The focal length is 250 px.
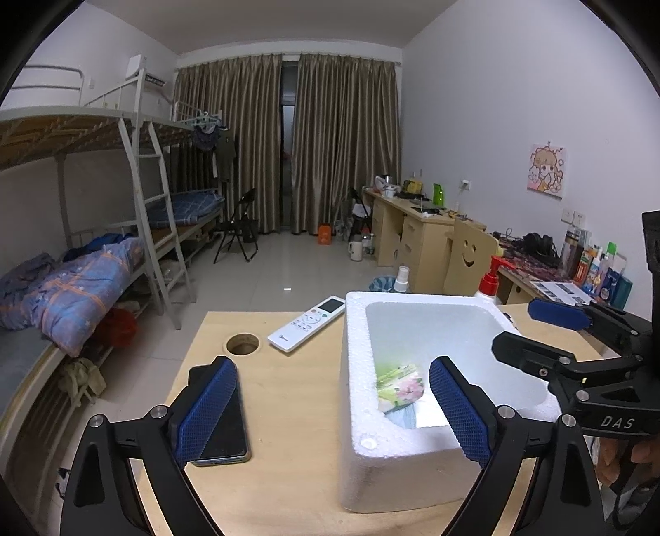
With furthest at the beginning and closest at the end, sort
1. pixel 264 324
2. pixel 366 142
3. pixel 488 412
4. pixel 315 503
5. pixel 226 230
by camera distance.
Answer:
pixel 366 142 → pixel 226 230 → pixel 264 324 → pixel 315 503 → pixel 488 412

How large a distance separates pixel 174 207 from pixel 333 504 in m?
3.241

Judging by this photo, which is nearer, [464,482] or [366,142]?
[464,482]

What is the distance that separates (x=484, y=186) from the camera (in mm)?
1576

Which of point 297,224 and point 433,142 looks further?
point 297,224

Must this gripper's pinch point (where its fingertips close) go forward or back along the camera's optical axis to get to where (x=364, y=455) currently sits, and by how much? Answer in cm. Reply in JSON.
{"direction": "back", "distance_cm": 2.5}

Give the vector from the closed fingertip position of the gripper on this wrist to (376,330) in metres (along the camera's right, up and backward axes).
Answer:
(0.046, -0.010, -0.127)

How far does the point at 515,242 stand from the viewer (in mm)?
1150

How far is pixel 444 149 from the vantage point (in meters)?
2.063

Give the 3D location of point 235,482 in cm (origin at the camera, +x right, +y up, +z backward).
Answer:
(-10.4, -21.0, -19.7)

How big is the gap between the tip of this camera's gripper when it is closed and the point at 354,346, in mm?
56

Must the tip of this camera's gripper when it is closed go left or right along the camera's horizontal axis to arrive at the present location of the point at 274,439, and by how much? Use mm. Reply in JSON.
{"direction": "left", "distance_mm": 68}

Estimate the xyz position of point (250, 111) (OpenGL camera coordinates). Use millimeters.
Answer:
(-1106, 2363, -2704)

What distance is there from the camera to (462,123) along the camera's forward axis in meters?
1.687

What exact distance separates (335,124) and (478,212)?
2.317m

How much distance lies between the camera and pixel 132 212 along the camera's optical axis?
2.193 meters

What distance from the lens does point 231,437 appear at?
240mm

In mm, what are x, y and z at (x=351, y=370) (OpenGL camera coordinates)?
(13, -55, -162)

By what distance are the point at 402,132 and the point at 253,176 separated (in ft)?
7.128

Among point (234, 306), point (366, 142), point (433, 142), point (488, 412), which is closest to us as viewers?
point (488, 412)

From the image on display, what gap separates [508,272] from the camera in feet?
2.649

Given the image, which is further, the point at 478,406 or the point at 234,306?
the point at 234,306

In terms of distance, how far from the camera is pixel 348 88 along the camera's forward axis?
2695mm

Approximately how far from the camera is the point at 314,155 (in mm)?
3061

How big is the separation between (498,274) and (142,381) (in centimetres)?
186.2

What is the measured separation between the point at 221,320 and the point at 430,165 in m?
2.716
